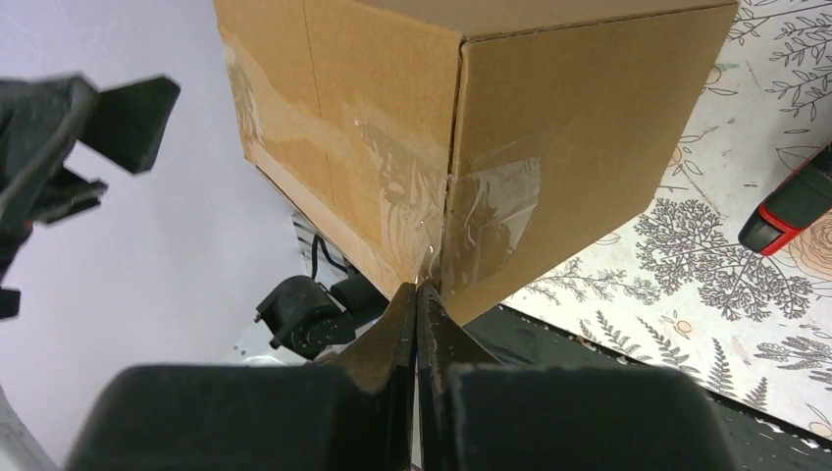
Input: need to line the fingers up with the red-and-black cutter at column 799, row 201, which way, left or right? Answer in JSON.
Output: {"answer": "right"}
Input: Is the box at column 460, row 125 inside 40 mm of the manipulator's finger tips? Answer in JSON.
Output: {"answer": false}
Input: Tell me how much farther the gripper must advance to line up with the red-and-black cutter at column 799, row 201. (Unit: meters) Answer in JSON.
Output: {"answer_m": 0.03}
